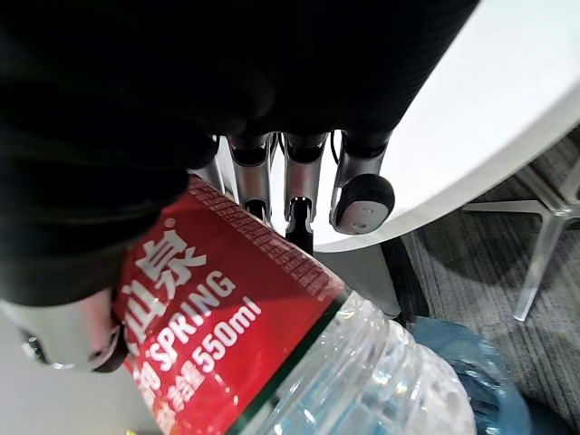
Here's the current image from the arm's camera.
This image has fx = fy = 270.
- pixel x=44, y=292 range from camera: 57 millimeters
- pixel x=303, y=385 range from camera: 62 millimeters
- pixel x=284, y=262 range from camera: 77 millimeters
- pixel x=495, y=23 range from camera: 129 millimeters
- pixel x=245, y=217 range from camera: 89 millimeters
